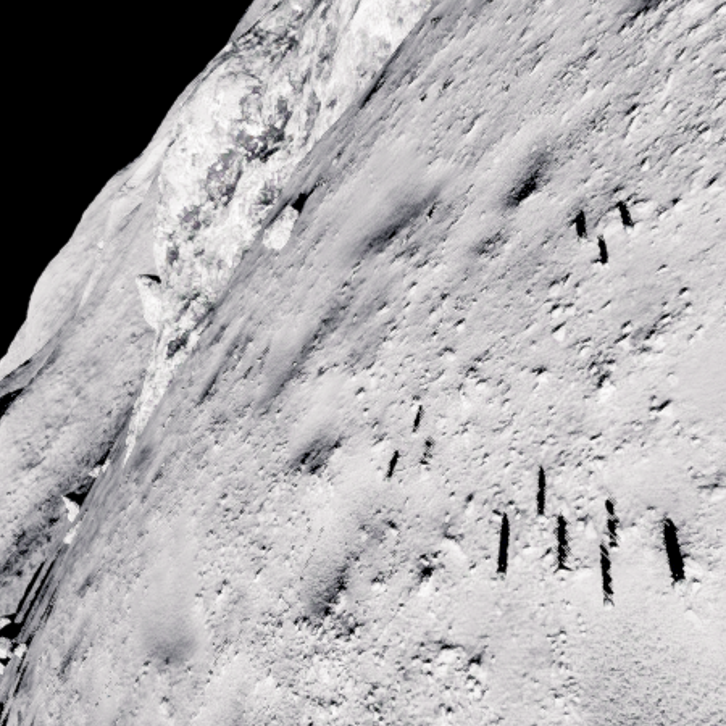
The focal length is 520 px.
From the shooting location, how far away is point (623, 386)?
6.94 feet

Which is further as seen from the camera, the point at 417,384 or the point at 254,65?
the point at 254,65

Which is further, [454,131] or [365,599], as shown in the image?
[454,131]

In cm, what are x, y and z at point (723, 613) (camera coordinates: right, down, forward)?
(121, 84, 153)

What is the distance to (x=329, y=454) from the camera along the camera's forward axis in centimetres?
370

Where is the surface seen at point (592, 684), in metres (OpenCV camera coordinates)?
(0.87, 1.22, 1.76)

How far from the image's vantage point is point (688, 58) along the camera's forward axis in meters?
2.63

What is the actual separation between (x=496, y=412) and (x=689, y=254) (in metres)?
1.12

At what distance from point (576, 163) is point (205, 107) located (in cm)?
855

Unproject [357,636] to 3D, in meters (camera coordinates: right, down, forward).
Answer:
(-0.03, 1.57, 2.82)

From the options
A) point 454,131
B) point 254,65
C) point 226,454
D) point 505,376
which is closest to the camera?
point 505,376

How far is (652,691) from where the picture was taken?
5.25 ft

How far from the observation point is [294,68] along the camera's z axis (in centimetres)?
907

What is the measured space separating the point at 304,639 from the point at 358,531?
80 cm

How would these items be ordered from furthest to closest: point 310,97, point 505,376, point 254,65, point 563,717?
1. point 254,65
2. point 310,97
3. point 505,376
4. point 563,717

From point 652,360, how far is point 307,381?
9.63 ft

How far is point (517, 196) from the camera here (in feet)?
10.7

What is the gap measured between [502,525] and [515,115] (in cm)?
282

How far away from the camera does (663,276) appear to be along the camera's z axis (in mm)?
2179

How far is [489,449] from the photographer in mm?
2561

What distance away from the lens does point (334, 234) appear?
17.6 ft

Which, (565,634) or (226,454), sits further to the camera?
(226,454)

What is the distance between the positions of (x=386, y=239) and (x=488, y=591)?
3.00m
